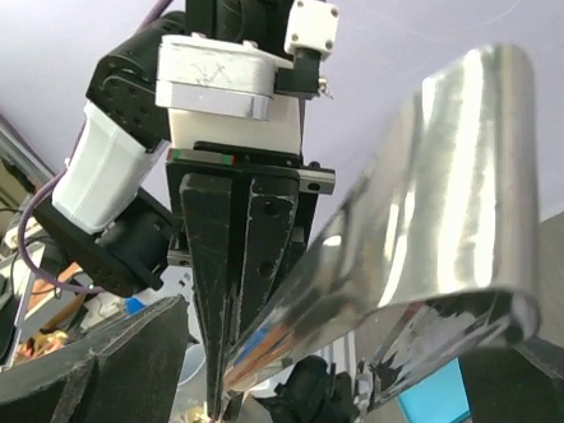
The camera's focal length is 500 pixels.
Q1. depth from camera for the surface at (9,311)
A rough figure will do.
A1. approximately 66 centimeters

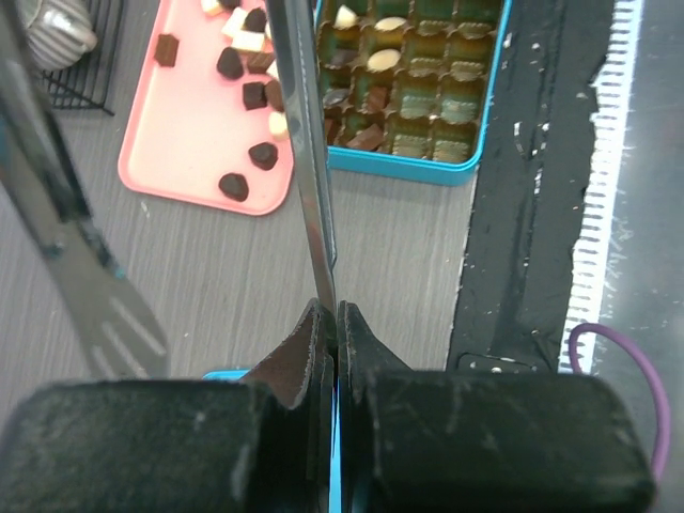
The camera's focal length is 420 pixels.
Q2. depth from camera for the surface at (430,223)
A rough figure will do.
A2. approximately 43 centimeters

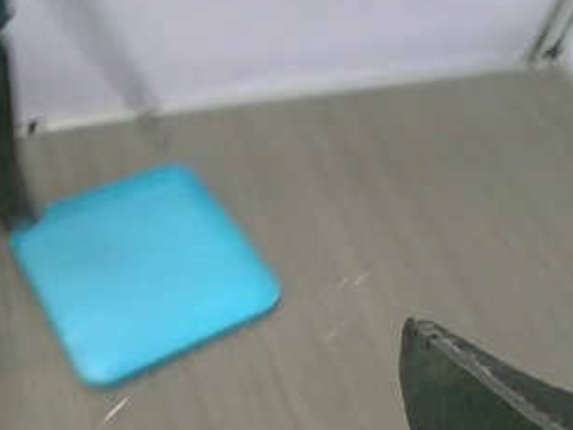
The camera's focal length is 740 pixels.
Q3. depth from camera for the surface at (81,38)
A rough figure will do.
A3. approximately 74 centimeters

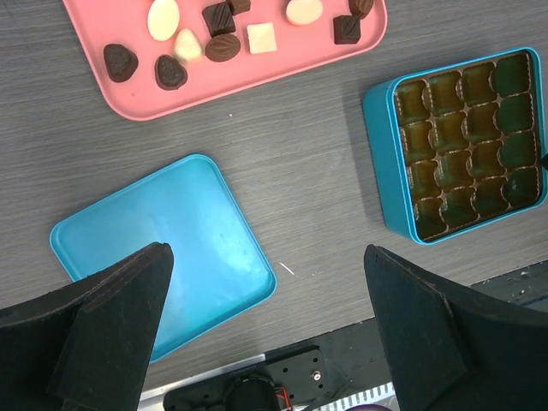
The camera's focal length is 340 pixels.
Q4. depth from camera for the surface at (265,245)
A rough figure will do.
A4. approximately 39 centimeters

